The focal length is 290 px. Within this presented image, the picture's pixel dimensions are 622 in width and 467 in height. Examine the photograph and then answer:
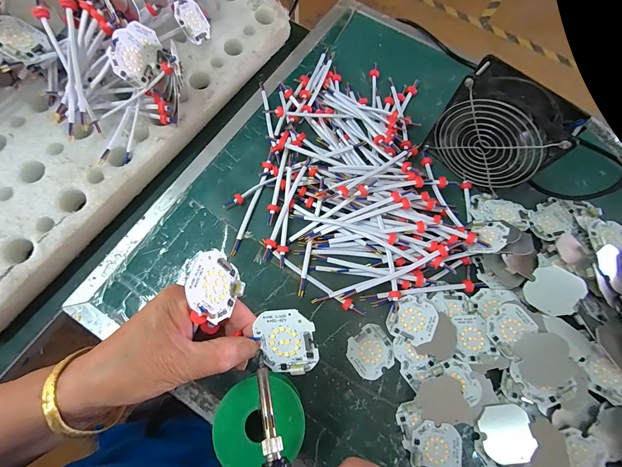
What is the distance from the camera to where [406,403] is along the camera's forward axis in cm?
29.3

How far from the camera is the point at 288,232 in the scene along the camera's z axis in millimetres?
342

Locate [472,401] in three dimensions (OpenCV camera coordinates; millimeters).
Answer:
(158, 165, 288)

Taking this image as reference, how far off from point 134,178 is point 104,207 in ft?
0.148

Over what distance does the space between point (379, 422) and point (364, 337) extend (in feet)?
0.259

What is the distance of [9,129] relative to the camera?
0.343 metres

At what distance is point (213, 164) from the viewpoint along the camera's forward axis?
37.6 centimetres

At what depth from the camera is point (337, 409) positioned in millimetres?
290

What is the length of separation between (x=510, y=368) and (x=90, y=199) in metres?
0.479

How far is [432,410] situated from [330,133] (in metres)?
0.337

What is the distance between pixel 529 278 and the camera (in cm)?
30.9

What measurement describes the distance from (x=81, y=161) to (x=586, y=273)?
0.560 meters

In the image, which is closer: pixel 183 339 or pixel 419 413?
pixel 183 339

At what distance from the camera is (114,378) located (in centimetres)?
18.2

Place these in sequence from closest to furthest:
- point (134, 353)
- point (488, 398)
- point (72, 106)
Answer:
point (134, 353)
point (488, 398)
point (72, 106)

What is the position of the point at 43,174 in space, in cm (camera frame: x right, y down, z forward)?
(-30.1, -6.6, 33.0)

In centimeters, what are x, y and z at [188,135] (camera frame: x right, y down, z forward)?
(-15.8, -12.7, 38.0)

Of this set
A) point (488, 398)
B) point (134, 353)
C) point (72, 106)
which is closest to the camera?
point (134, 353)

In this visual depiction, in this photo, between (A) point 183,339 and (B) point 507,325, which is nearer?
(A) point 183,339

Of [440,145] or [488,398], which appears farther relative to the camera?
[440,145]

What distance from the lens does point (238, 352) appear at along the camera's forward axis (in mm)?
209

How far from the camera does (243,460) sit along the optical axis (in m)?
0.212

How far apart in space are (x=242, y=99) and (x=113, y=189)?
208 millimetres
